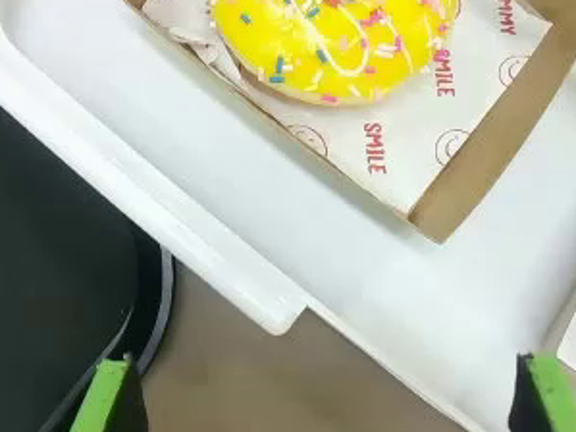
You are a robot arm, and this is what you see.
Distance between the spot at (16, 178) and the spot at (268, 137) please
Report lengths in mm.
97 mm
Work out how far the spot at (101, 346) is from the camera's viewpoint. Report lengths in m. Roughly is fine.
0.24 m
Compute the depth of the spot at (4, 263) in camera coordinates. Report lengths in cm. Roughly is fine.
25 cm
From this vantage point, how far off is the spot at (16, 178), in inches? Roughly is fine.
10 in
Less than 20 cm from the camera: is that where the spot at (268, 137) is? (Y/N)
N
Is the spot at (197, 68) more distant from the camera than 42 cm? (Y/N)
N
